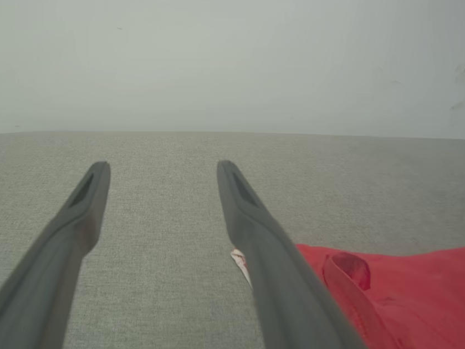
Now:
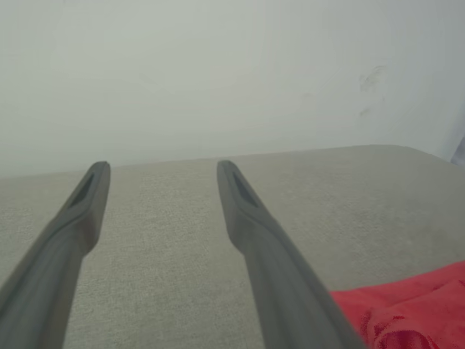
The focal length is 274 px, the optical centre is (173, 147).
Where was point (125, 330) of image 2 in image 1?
[223, 241]
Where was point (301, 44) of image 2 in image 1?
[394, 28]
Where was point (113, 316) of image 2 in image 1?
[213, 230]
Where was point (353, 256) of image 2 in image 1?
[427, 223]
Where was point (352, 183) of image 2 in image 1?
[434, 167]
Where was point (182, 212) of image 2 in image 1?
[264, 170]
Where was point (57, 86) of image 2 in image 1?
[154, 58]
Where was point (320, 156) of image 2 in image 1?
[402, 141]
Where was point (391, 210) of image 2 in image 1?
out of view
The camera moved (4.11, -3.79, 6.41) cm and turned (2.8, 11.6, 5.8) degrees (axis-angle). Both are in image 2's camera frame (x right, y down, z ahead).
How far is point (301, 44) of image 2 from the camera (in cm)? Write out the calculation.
In image 1: (394, 28)
Lens distortion: too large to triangulate
Depth by eye ≈ 61.2 cm
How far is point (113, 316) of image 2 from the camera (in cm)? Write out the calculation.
In image 1: (213, 230)
Lens distortion: small
Without the rotation = (213, 230) rotated by (-2.8, -11.6, -5.8) degrees = (166, 242)
Disparity in y = 242 − 316 = -74 px
Pixels from centre = 242 − 147 = 95 px
Depth = (focal length × move down − pixels from centre × move ahead) / disparity = (274 × (-3.79) − 95 × 6.41) / (-74) = (-1038.46 − 608.95) / (-74) = -1647.41 / (-74) = 22.3 cm
